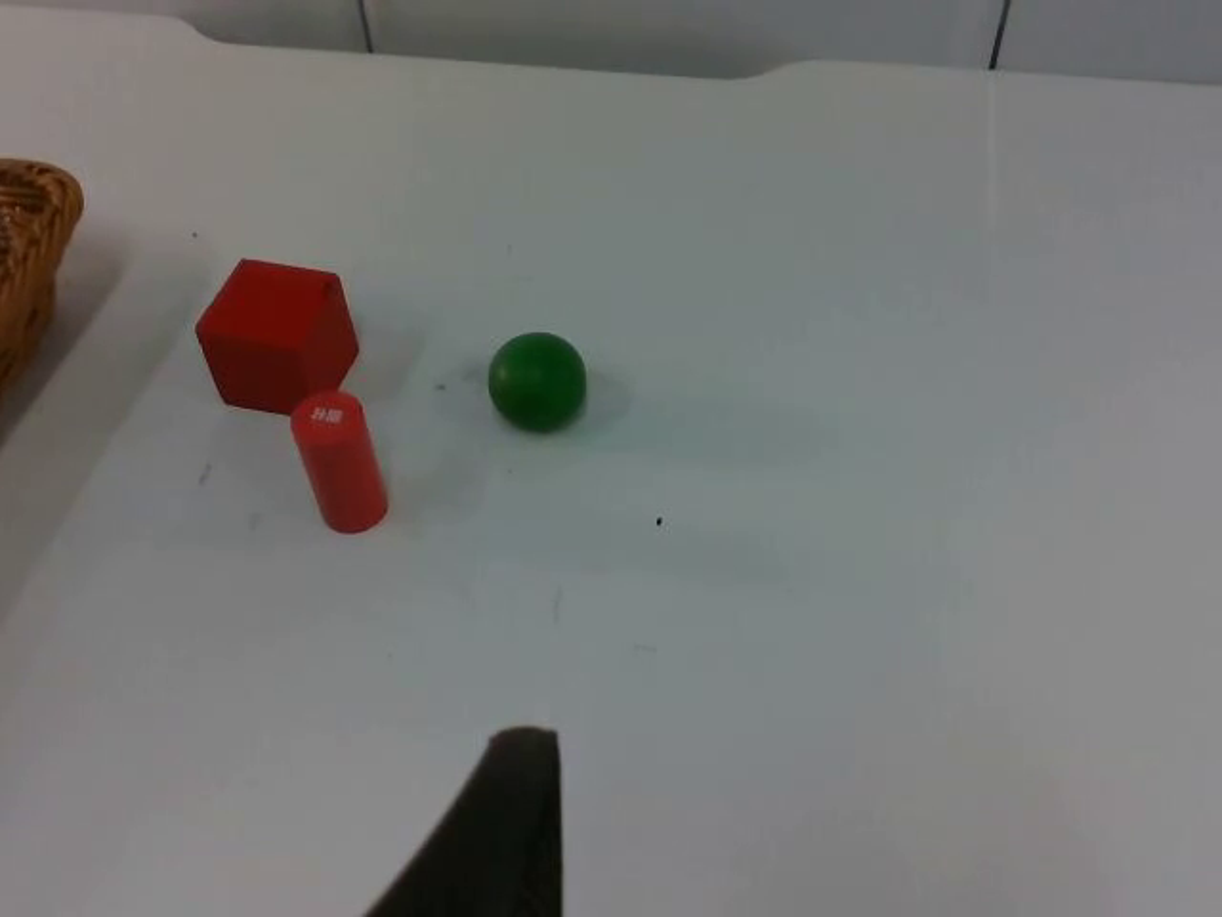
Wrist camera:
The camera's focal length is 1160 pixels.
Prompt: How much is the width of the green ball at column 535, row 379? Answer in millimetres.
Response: 44

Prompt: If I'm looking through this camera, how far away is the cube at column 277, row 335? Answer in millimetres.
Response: 506

